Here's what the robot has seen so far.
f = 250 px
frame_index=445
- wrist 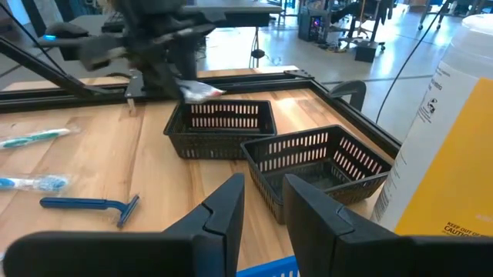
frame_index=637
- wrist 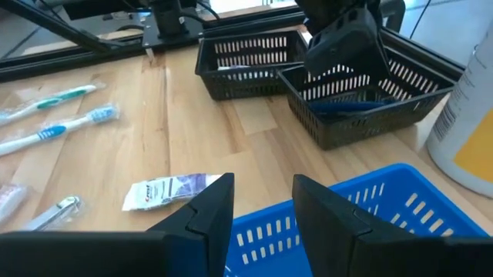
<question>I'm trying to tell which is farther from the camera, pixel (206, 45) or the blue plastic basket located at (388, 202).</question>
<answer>In this photo, of pixel (206, 45) and the blue plastic basket located at (388, 202), the more distant one is pixel (206, 45).</answer>
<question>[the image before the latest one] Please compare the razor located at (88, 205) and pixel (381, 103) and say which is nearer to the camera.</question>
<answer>Weighing the razor located at (88, 205) against pixel (381, 103) for camera distance, the nearer is the razor located at (88, 205).</answer>
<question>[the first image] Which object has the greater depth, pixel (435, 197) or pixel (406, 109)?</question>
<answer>Between pixel (406, 109) and pixel (435, 197), the one that lies farther from the camera is pixel (406, 109).</answer>
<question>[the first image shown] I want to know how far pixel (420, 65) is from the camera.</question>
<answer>Seen from the camera, pixel (420, 65) lies at a depth of 3726 mm.</answer>
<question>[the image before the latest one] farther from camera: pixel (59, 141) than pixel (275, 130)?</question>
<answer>Yep</answer>
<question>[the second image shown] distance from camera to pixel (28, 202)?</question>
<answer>Along the camera's viewing axis, pixel (28, 202) is 260 mm out.</answer>
